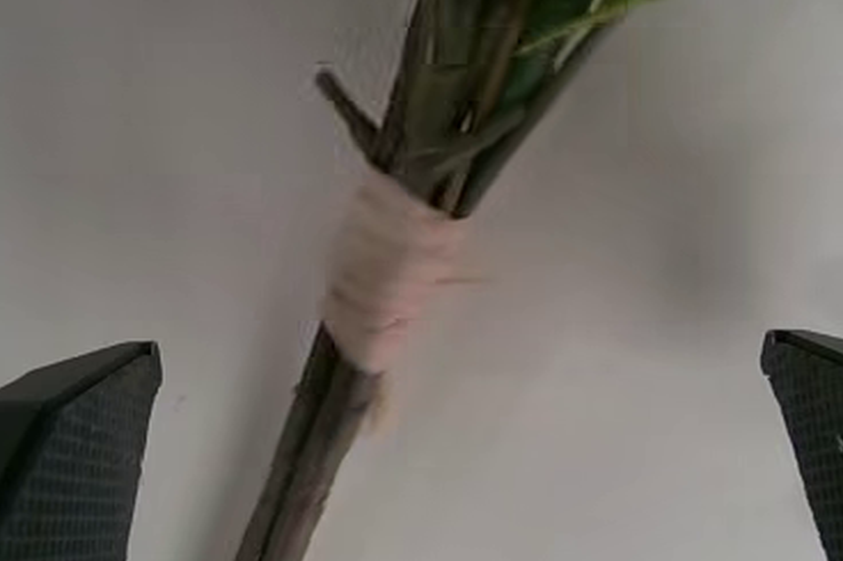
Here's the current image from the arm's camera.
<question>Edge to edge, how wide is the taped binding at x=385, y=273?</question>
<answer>around 1.3 centimetres</answer>
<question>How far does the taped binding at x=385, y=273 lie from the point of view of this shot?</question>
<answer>around 10.3 centimetres</answer>
